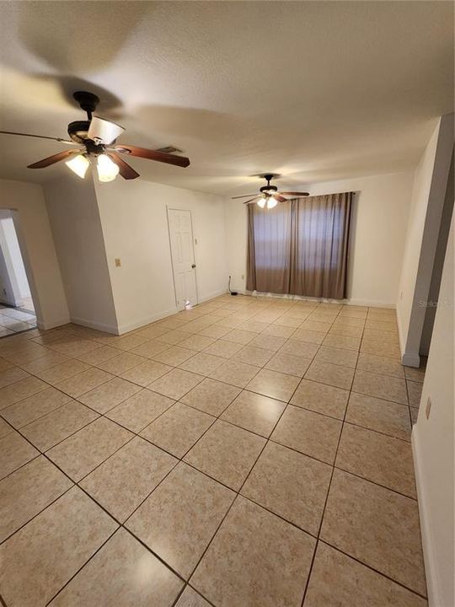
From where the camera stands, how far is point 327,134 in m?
2.47

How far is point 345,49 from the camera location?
1.33 metres

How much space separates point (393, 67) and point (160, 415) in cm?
299

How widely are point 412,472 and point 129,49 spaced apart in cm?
298

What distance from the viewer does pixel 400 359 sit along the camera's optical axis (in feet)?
9.52

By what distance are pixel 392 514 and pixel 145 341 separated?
3261mm

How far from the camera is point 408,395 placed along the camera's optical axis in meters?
2.30

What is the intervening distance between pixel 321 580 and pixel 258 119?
3008 mm

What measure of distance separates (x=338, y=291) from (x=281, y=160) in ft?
9.56

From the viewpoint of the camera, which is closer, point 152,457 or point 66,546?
point 66,546

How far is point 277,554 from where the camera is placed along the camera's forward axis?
1.22 metres

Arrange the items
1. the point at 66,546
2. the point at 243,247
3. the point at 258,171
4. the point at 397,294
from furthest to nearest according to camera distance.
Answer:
the point at 243,247, the point at 397,294, the point at 258,171, the point at 66,546

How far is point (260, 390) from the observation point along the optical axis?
97.3 inches

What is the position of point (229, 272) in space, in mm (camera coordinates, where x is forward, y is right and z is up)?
(6492, 56, 812)

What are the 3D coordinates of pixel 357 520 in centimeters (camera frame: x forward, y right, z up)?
(134, 71, -118)

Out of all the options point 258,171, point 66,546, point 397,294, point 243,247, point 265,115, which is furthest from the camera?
point 243,247

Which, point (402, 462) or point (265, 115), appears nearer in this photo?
point (402, 462)

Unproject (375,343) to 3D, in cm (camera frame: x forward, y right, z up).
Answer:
(337, 203, -55)

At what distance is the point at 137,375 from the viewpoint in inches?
111

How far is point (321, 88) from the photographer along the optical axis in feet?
5.55

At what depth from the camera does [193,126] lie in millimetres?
2189

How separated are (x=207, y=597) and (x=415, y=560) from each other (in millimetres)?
990

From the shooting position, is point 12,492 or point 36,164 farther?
point 36,164
